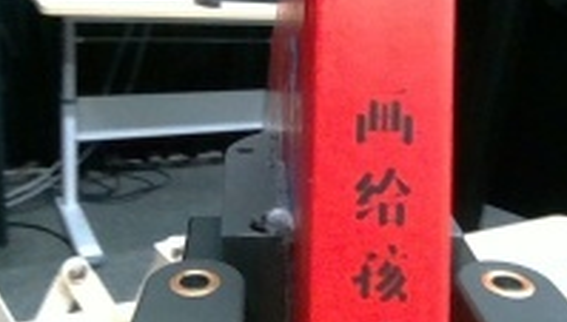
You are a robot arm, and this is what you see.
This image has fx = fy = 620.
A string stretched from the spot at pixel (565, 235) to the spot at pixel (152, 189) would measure 1.82 meters.
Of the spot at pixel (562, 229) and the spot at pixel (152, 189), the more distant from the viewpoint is the spot at pixel (152, 189).
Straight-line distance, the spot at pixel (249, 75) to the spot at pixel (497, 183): 1.05 meters.
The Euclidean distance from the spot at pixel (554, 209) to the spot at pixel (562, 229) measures 1.08 meters.
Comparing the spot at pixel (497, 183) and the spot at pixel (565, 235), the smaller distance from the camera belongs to the spot at pixel (565, 235).
